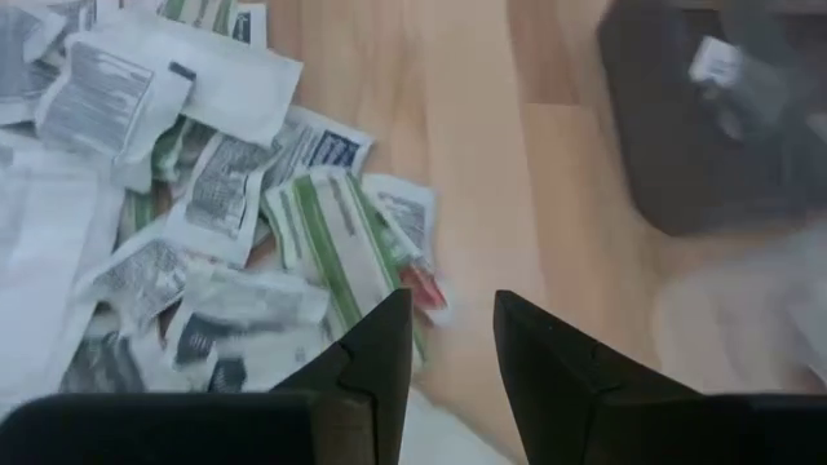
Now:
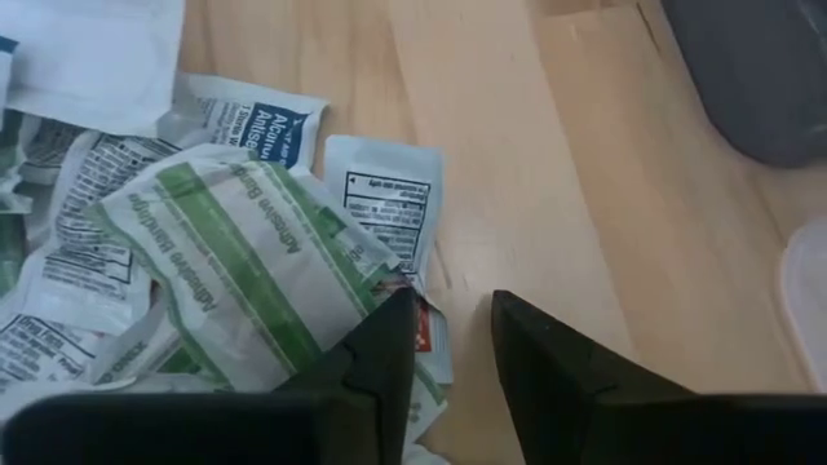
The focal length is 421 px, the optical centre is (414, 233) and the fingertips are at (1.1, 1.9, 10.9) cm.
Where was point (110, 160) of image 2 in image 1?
[228, 151]
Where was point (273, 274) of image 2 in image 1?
[336, 248]
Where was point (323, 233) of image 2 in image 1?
[374, 227]
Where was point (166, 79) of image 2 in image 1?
[282, 109]
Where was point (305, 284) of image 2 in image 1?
[356, 258]
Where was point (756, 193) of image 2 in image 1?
[651, 253]
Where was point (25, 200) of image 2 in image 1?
[177, 172]
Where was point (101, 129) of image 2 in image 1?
[233, 135]
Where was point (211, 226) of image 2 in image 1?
[311, 213]
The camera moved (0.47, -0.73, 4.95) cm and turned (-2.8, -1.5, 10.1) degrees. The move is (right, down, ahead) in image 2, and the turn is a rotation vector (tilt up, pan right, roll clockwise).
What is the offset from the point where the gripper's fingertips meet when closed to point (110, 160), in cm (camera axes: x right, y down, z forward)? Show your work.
Match in image 1: (228, 151)
Lens distortion: small
With the camera's turn undone = (228, 151) rotated by (2.8, 1.5, -10.1) degrees = (226, 164)
Disparity in x = 226 - 110 = 116 px
Pixels from centre = 226 - 414 = -188 px
Depth = (focal length * move right - pixels from centre * move ahead) / disparity = (421 * 0.47 - (-188) * 4.95) / 116 = (197.87 - (-930.6)) / 116 = 1128.47 / 116 = 9.7 cm
Right of the camera = (x - centre x) * depth / focal length = (110 - 414) * 9.7 / 421 = -7.0 cm
Down from the camera = (y - centre y) * depth / focal length = (160 - 233) * 9.7 / 421 = -1.7 cm
From the fingertips = (right, down, depth) - fingertips = (-7.0, -1.7, 9.7) - (1.1, 1.9, 10.9) = (-8.1, -3.6, -1.2) cm
Is that point where the fingertips would close? no
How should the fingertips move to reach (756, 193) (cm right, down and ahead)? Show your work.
Match in image 1: (651, 253)
Lens distortion: small
With the camera's turn undone = (651, 253) rotated by (2.8, 1.5, -10.1) degrees = (664, 189)
Disparity in x = 664 - 756 = -92 px
Pixels from centre = 664 - 414 = 250 px
Depth = (focal length * move right - pixels from centre * move ahead) / disparity = (421 * 0.47 - 250 * 4.95) / (-92) = (197.87 - 1237.5) / (-92) = -1039.63 / (-92) = 11.3 cm
Right of the camera = (x - centre x) * depth / focal length = (756 - 414) * 11.3 / 421 = 9.2 cm
Down from the camera = (y - centre y) * depth / focal length = (193 - 233) * 11.3 / 421 = -1.1 cm
From the fingertips = (right, down, depth) - fingertips = (9.2, -1.1, 11.3) - (1.1, 1.9, 10.9) = (8.1, -3.0, 0.4) cm
Is that point where the fingertips would close? no
